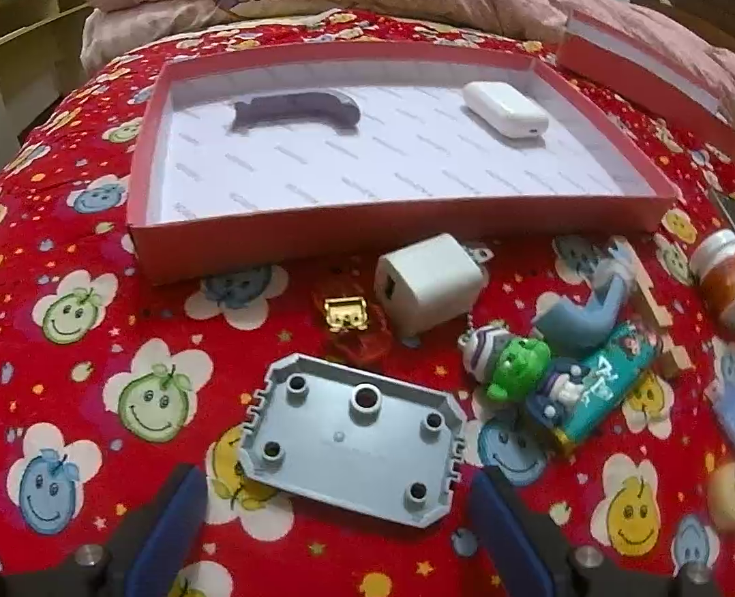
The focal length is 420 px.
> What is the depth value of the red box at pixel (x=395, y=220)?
Roughly 15.4 cm.
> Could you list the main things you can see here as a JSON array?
["shallow red box with white lining", "dark curved object", "white rounded case", "white cube-shaped adapter", "red hair clip with gold metal part", "grey plastic plate", "green-faced figurine", "teal tube-shaped item", "light blue curved piece", "bottle with white cap", "red floral fabric"]
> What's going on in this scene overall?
An assortment of small household items is spread over a bright red fabric printed with smiling flowers. A shallow open box sits behind them with a couple of things inside, and the tips of a gripper show at the bottom edge.
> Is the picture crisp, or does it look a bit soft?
A bit soft and grainy
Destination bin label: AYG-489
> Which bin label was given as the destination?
AYG-489
